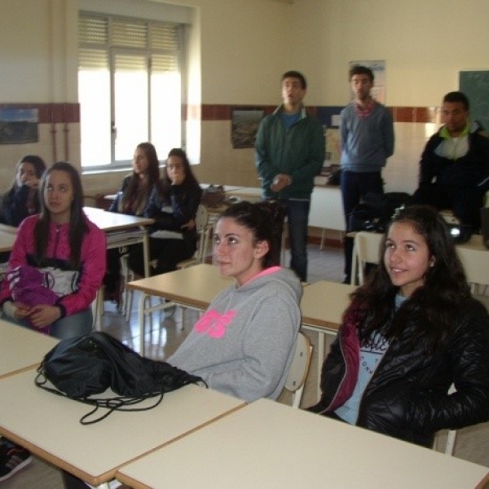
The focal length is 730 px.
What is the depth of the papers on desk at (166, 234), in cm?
524.6
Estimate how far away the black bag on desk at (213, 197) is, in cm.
598.4
